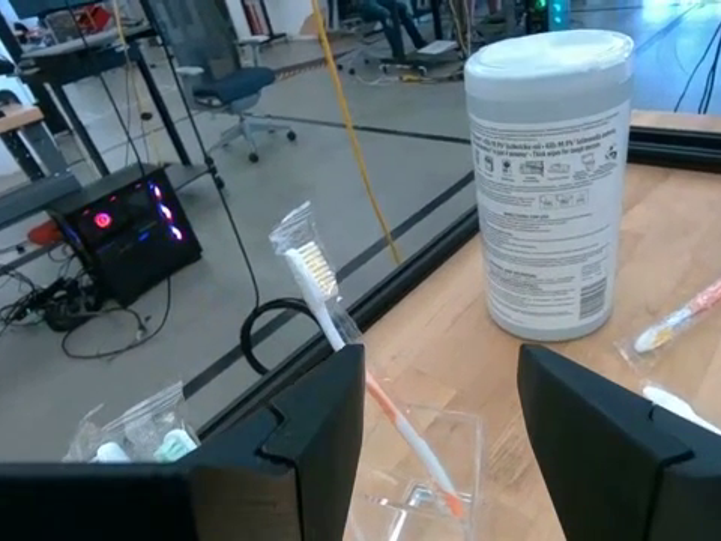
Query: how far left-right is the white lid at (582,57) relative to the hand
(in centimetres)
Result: Roughly 10.0 cm to the right.
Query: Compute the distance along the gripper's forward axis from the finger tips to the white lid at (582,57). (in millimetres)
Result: Looks like 218 mm.
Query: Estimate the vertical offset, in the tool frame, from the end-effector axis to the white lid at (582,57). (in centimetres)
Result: Move the gripper 7.9 cm up.
